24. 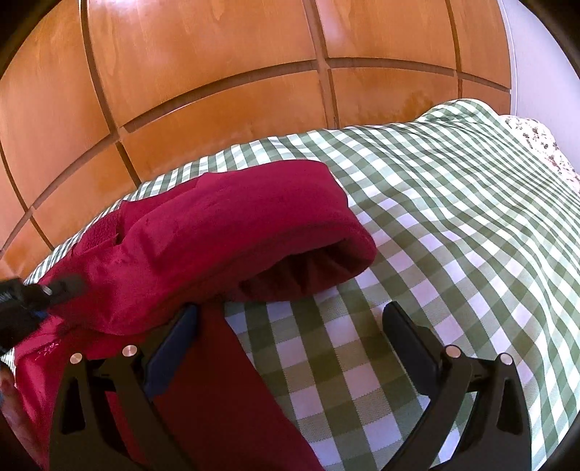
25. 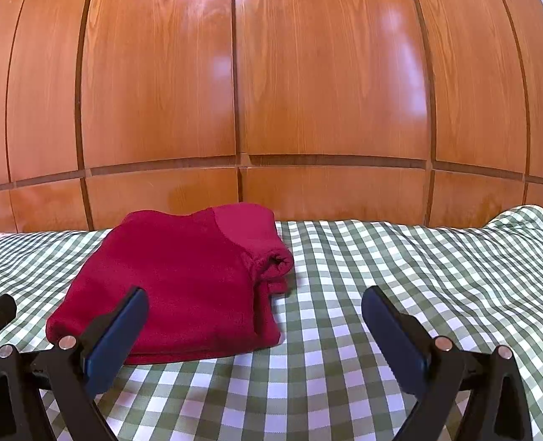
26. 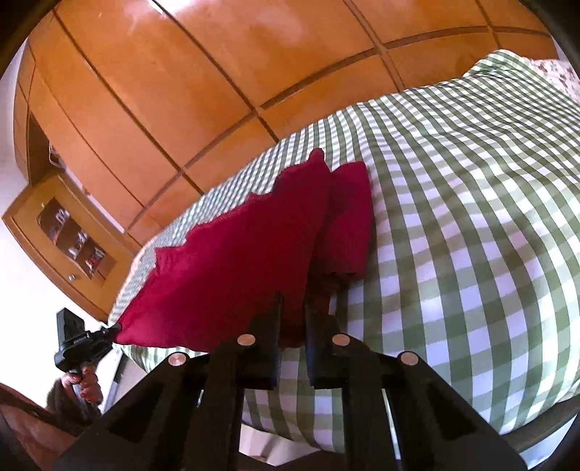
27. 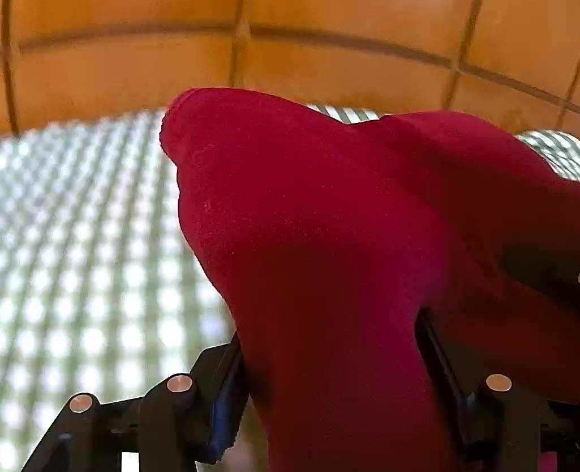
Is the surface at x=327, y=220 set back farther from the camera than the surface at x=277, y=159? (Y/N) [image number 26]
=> N
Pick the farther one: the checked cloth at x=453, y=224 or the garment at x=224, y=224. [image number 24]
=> checked cloth
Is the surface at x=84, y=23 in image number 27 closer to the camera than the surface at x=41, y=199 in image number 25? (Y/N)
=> Y
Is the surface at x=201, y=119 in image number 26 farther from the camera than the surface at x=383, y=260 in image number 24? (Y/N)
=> Y
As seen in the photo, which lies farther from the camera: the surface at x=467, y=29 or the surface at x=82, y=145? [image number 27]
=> surface at x=467, y=29
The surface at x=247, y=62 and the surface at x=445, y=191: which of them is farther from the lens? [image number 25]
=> surface at x=445, y=191
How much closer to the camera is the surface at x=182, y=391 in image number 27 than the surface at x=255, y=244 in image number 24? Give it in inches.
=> 1.0
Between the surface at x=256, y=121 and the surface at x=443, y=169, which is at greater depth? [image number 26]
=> surface at x=256, y=121
